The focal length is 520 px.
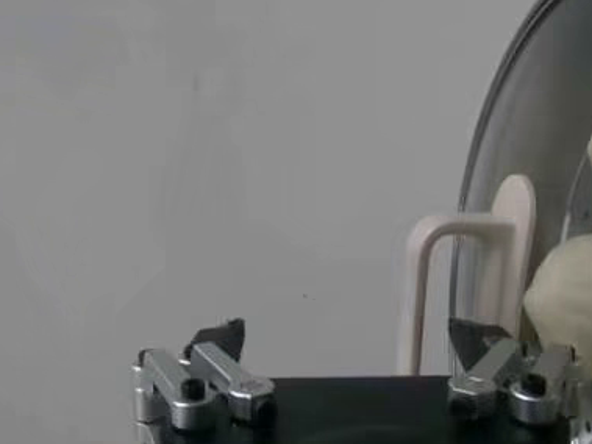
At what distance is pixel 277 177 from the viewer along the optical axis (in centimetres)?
57.0

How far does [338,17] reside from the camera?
0.553 meters

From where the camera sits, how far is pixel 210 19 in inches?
22.20

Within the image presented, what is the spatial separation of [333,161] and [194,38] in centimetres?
20.5

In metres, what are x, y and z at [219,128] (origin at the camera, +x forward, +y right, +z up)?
(0.570, -0.084, 0.102)

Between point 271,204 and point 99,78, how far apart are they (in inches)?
9.45

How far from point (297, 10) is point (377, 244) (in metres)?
0.270

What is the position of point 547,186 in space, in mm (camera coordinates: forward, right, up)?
(320, 160, 22)

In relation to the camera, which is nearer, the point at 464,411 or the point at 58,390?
the point at 464,411

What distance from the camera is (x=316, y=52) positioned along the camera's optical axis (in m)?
0.557

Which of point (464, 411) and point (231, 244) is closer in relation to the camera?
point (464, 411)

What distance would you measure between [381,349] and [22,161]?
46.3 cm

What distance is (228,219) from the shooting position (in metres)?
0.575

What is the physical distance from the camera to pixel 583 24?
24.7 cm

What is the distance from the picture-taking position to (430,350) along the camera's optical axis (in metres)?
0.581

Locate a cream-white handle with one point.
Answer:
[464,291]

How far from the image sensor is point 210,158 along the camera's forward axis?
57.2cm

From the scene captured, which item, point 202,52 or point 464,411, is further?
point 202,52
